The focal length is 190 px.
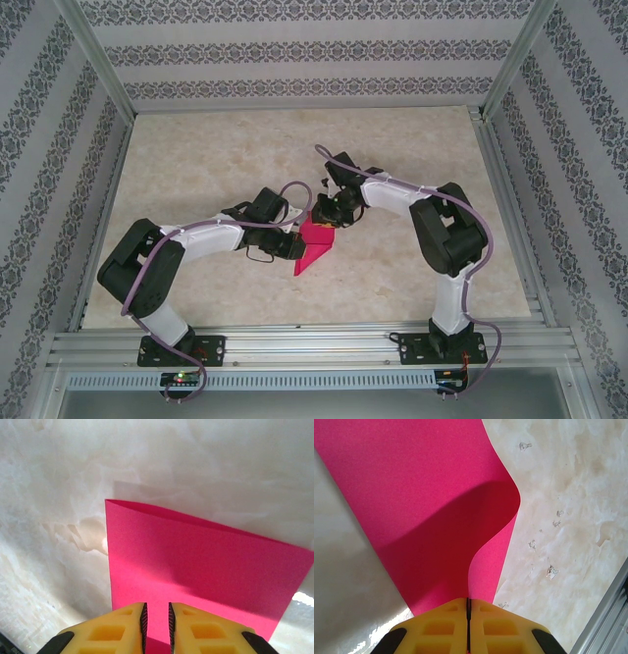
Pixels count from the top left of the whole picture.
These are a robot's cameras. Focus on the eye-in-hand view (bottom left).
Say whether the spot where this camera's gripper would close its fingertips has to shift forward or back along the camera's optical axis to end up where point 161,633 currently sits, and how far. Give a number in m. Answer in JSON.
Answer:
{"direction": "forward", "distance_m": 0.035}

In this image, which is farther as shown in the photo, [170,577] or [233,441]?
[170,577]

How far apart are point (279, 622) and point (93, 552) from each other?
0.389 ft

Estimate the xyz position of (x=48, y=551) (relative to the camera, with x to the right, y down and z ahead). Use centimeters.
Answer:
(-10.0, 1.2, 17.6)

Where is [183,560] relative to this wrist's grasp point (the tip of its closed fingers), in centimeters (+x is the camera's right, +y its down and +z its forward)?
(1.3, -2.4, 0.6)

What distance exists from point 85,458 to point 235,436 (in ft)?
0.274

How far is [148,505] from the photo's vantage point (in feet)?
0.333

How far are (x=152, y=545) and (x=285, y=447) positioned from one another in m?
0.070

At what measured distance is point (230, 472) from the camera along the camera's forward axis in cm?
7.6

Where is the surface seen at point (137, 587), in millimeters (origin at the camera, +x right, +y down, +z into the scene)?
(-12, 32, 124)

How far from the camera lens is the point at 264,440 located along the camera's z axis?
0.220ft

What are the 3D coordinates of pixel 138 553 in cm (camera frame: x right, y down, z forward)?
(-1.0, 0.9, 11.3)

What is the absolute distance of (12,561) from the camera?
232mm

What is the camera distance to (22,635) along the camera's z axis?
1.069 feet

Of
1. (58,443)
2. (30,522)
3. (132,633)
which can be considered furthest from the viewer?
(30,522)

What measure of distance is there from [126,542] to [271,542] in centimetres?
7.5

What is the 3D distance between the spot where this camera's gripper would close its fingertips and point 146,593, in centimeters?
2.9

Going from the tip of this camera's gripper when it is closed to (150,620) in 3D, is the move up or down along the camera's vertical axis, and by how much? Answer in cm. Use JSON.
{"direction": "down", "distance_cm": 2.0}

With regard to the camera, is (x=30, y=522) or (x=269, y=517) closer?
(x=269, y=517)

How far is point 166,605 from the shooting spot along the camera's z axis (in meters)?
0.116

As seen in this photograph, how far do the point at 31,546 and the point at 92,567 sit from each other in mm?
88

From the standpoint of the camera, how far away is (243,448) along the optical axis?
7.1 centimetres

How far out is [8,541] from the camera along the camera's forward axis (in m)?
0.217

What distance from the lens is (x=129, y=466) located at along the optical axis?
10.0cm

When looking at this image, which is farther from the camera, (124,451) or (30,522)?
(30,522)

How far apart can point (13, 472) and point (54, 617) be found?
0.163 m

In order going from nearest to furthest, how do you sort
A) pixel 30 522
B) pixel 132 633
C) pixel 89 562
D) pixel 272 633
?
1. pixel 132 633
2. pixel 272 633
3. pixel 89 562
4. pixel 30 522
